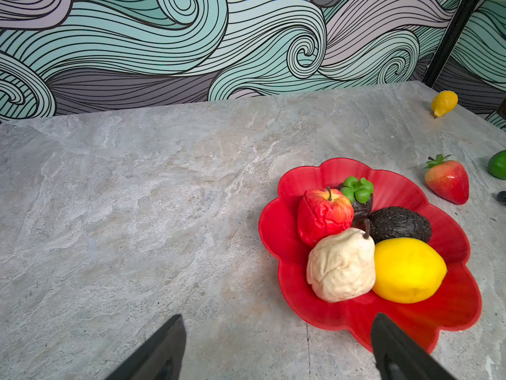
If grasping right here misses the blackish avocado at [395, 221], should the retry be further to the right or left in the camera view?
Right
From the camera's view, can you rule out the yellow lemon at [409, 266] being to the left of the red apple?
Yes
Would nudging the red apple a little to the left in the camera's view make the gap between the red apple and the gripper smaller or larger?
Smaller
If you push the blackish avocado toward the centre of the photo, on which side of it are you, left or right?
Right
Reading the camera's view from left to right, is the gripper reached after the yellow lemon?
No
